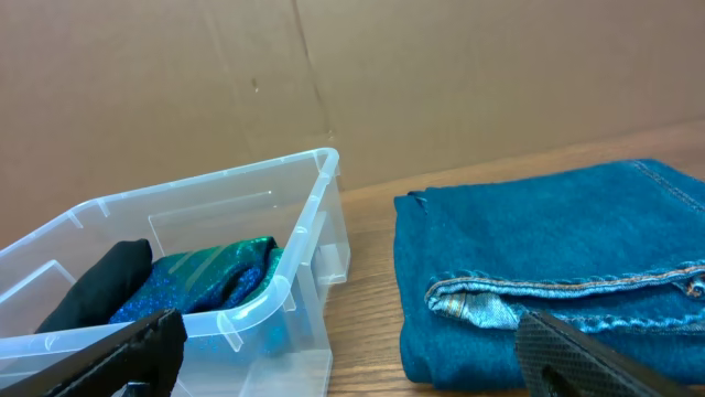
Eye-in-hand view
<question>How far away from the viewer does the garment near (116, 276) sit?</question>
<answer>38.6 centimetres</answer>
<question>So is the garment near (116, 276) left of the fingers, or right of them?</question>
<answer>Left</answer>
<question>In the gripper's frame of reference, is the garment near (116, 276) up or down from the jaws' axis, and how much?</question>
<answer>16.8 centimetres down</answer>
